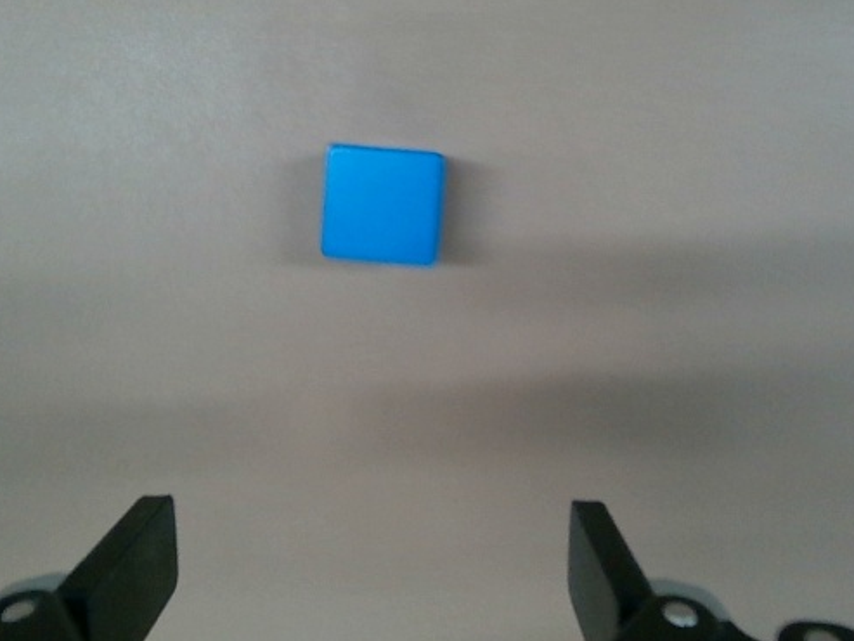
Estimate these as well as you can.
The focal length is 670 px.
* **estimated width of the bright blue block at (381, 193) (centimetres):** 4.9
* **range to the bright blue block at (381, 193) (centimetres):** 28.0
